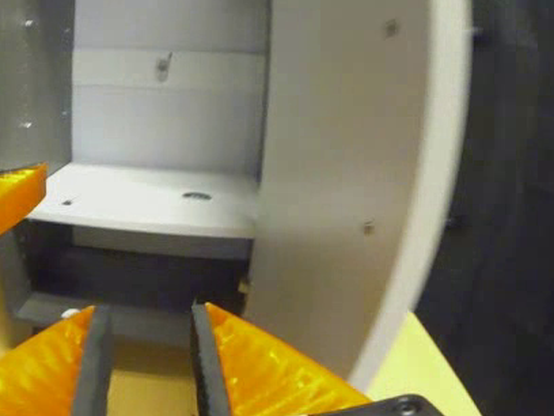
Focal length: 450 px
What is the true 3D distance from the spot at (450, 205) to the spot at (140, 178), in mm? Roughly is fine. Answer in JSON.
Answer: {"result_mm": 910}
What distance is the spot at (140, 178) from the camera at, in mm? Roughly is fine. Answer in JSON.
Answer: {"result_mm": 670}
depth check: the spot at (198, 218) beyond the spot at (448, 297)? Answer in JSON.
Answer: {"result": false}
